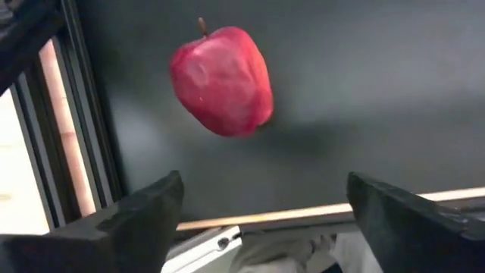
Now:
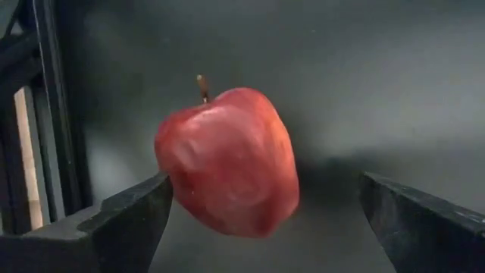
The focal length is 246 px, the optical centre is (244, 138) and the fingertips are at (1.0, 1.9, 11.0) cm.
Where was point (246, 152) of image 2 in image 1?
[236, 69]
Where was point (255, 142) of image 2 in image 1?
[241, 62]
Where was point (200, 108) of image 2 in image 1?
[202, 41]
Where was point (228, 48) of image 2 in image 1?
out of view
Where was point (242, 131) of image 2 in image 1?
[233, 55]
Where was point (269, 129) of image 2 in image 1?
[250, 54]
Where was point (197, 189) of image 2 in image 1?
[203, 99]
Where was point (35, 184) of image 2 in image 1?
[70, 119]
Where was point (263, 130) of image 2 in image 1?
[246, 55]
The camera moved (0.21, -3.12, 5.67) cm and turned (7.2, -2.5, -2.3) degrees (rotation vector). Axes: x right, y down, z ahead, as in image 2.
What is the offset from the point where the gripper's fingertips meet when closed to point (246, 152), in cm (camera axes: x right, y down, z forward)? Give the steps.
Same point in image 1: (236, 69)
Lens distortion: small
Corrected for the turn = (236, 69) rotated by (-7.2, 2.5, 2.3) degrees = (249, 101)
Disparity in y = 101 − 152 = -51 px
Pixels from centre = 101 − 138 = -37 px
Depth = (focal length × move down − pixels from centre × move ahead) / disparity = (246 × (-3.12) − (-37) × 5.67) / (-51) = (-767.52 − (-209.79)) / (-51) = -557.73 / (-51) = 10.9 cm
Right of the camera = (x − centre x) × depth / focal length = (246 − 244) × 10.9 / 246 = 0.1 cm
Down from the camera = (y − centre y) × depth / focal length = (152 − 138) × 10.9 / 246 = 0.6 cm
Offset = (right, down, depth) − fingertips = (0.1, 0.6, 10.9) − (1.0, 1.9, 11.0) = (-0.9, -1.3, -0.1) cm
Between the fingers? maybe
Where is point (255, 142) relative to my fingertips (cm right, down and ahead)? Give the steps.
Same point in image 1: (241, 62)
Lens distortion: small
Corrected for the turn = (241, 62) rotated by (-7.2, 2.5, 2.3) degrees = (254, 95)
Disparity in y = 95 − 142 = -47 px
Pixels from centre = 95 − 138 = -43 px
Depth = (focal length × move down − pixels from centre × move ahead) / disparity = (246 × (-3.12) − (-43) × 5.67) / (-47) = (-767.52 − (-243.81)) / (-47) = -523.71 / (-47) = 11.1 cm
Right of the camera = (x − centre x) × depth / focal length = (255 − 244) × 11.1 / 246 = 0.5 cm
Down from the camera = (y − centre y) × depth / focal length = (142 − 138) × 11.1 / 246 = 0.2 cm
Offset = (right, down, depth) − fingertips = (0.5, 0.2, 11.1) − (1.0, 1.9, 11.0) = (-0.5, -1.7, 0.1) cm
Between the fingers? maybe
